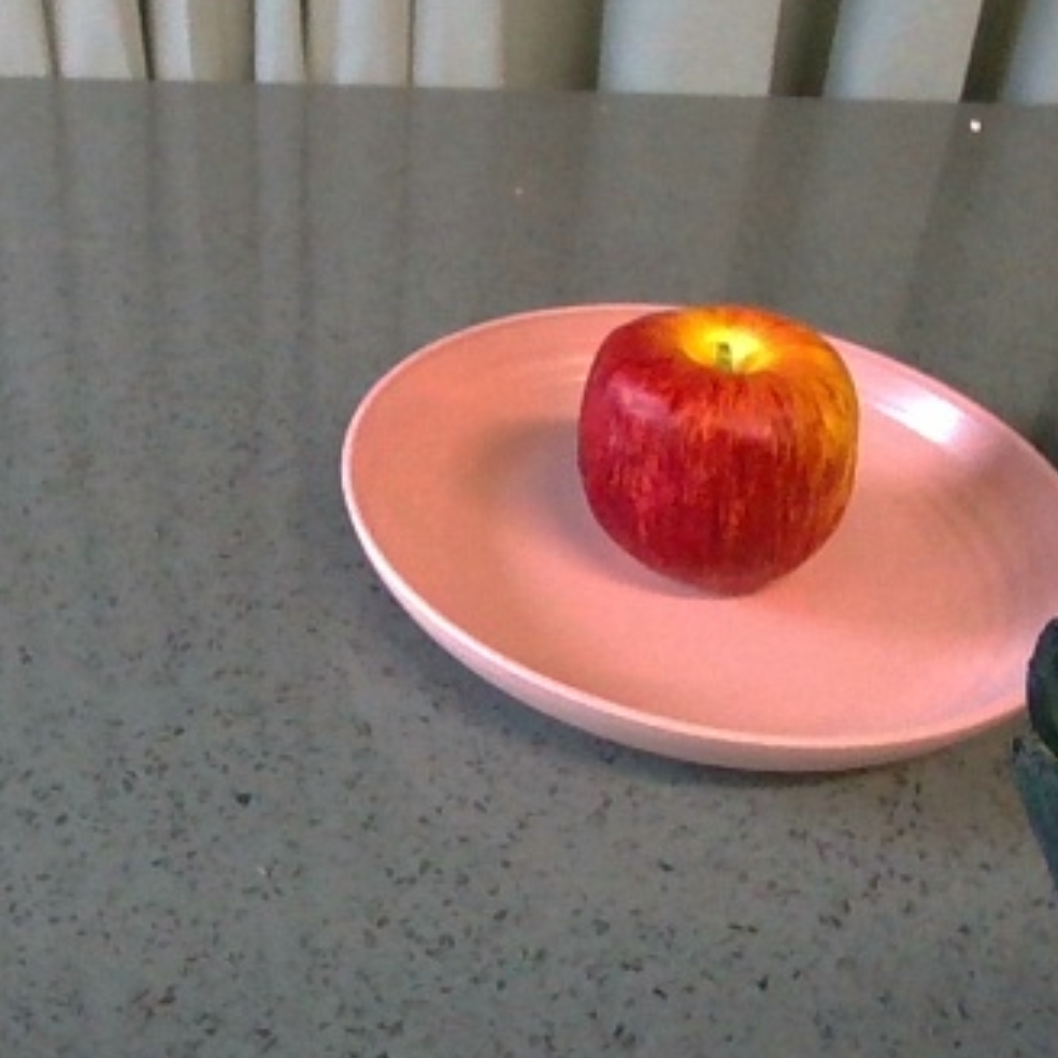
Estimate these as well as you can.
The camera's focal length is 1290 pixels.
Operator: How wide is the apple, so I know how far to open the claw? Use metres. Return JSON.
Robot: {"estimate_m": 0.066}
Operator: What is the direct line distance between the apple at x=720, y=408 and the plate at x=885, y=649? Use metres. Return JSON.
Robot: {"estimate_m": 0.077}
